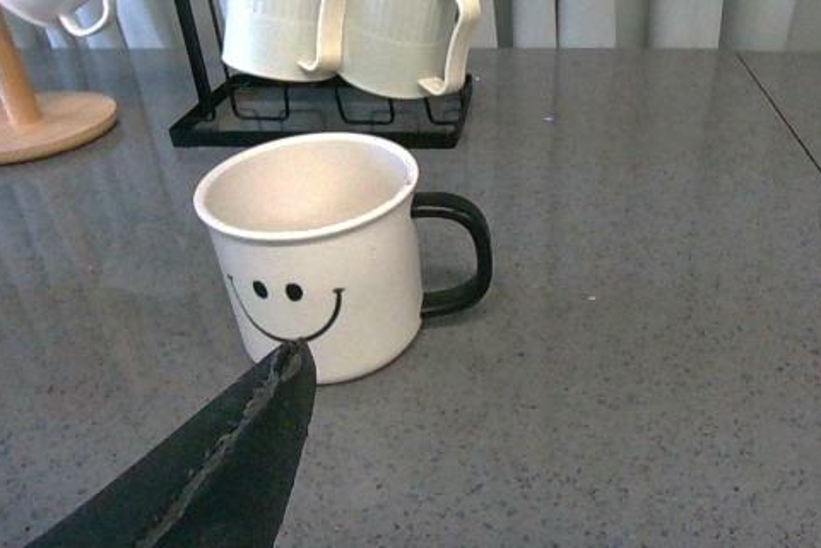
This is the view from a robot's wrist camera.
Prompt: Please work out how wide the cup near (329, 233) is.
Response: 11.2 centimeters

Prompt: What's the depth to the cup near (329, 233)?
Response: 26.6 centimeters

